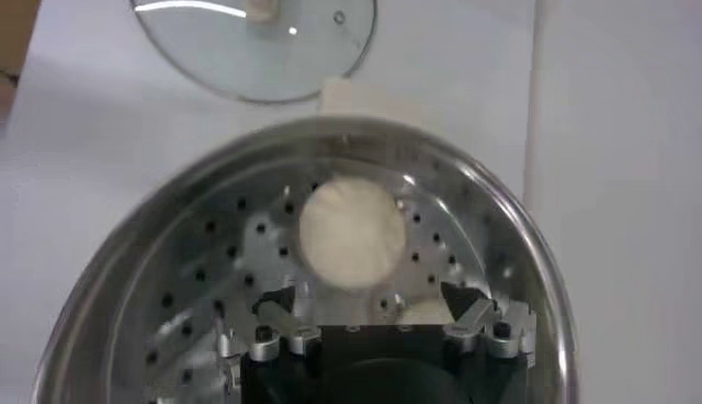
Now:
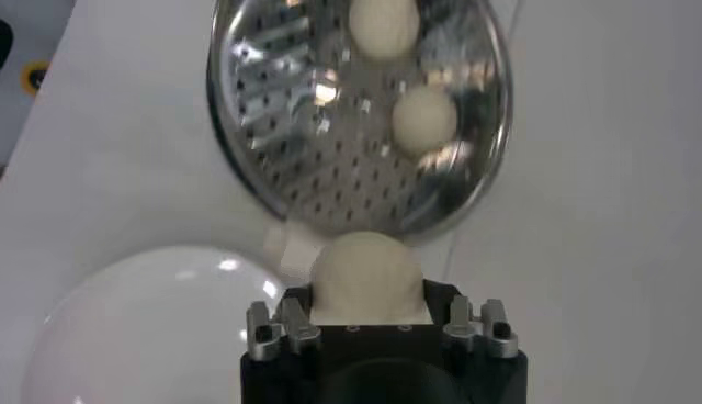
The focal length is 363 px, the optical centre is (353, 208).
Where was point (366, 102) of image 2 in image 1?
hidden
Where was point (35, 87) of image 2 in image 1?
hidden
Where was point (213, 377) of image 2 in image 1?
out of view
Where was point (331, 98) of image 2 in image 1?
hidden
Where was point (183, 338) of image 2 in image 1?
out of view
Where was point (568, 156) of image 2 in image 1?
[641, 248]
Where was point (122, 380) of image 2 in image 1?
out of view
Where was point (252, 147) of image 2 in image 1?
out of view
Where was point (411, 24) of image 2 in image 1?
[390, 242]
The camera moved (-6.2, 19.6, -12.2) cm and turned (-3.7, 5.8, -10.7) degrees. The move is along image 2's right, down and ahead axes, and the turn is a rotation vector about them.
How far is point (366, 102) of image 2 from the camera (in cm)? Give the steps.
Match in image 1: hidden, so can't triangulate
Depth by eye ≈ 39.3 cm
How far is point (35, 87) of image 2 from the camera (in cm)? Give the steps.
Match in image 1: hidden, so can't triangulate
Depth by eye ≈ 79.2 cm
